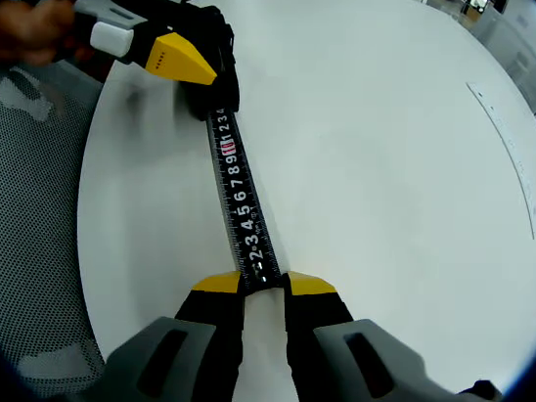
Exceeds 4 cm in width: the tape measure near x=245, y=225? No.
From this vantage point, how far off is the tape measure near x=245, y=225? 12.7 cm.
